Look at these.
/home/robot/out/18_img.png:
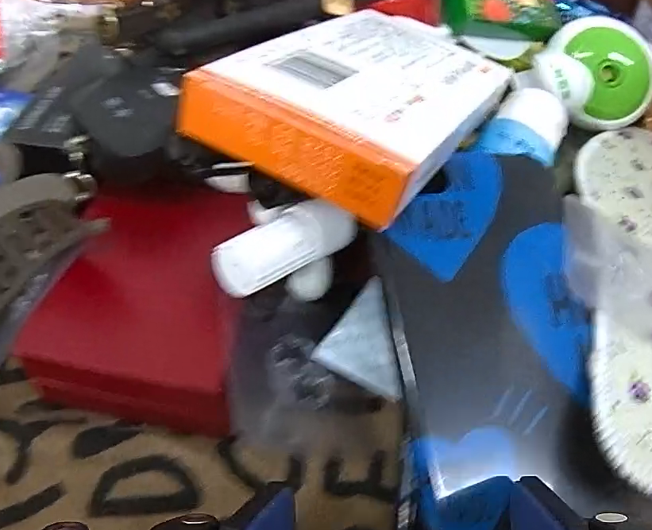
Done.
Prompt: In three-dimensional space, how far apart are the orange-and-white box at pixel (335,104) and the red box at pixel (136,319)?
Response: Approx. 0.084 m

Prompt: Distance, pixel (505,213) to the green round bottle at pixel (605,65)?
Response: Approx. 0.142 m

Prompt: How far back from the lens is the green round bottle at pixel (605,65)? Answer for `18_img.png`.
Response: Approx. 0.263 m

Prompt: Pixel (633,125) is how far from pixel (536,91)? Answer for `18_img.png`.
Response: Approx. 0.111 m

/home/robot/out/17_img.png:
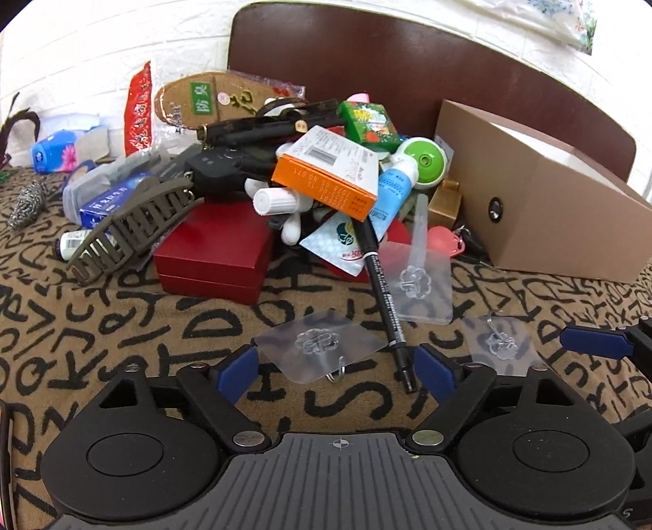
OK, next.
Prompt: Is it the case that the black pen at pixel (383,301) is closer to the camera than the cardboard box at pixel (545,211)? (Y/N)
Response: Y

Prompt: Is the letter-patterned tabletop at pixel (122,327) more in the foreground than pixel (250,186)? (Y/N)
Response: Y

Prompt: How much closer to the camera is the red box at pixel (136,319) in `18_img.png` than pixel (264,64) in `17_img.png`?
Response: 0.186 m

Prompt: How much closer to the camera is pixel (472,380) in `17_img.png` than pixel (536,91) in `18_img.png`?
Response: 0.136 m

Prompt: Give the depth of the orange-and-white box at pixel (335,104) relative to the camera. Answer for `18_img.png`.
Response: Approx. 0.153 m

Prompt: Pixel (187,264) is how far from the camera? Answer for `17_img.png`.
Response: Approx. 0.167 m

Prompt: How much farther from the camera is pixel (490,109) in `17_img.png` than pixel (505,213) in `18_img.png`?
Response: 0.214 m

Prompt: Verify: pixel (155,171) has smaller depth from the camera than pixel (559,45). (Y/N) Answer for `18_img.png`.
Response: Y

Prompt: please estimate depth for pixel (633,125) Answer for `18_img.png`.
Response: Approx. 0.295 m

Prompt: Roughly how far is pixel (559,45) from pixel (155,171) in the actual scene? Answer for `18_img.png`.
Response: Approx. 0.207 m

